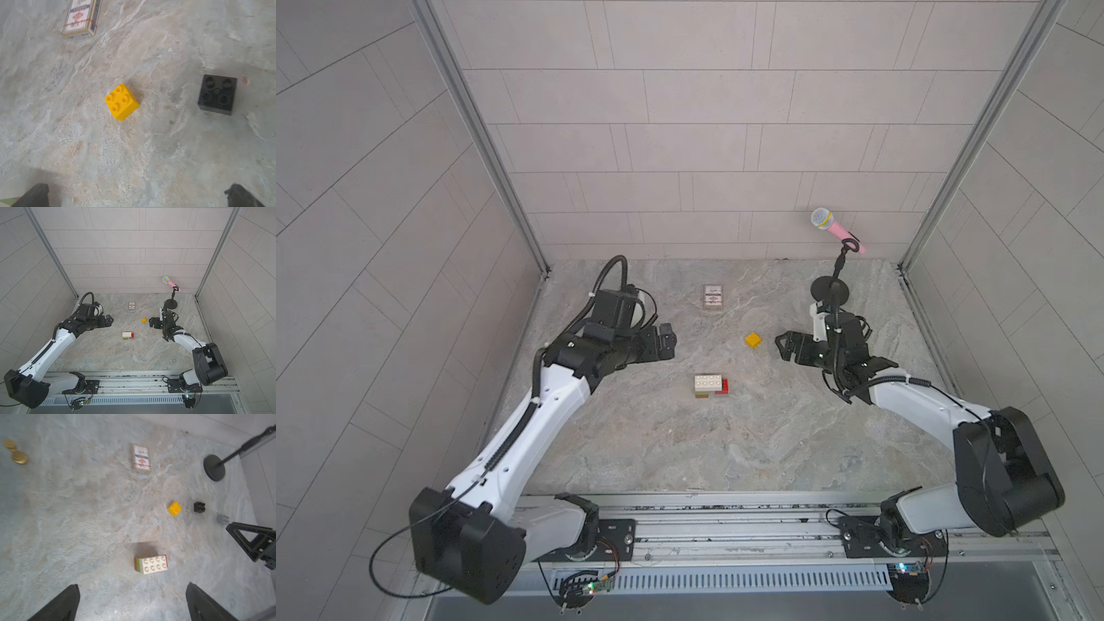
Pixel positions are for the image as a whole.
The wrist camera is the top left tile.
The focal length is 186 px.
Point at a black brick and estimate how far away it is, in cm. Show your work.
Pixel: (217, 94)
Edge pixels: (213, 111), (220, 76)
Size in pixels = √((220 - 213)² + (111 - 76)²) = 36 px
Real size ≈ 3.5 cm
Distance = focal length · real size / size in pixels = 186 · 3.5 / 36 = 18.1 cm
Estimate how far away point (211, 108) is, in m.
0.19
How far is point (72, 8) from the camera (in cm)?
35.3
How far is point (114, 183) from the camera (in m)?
0.23
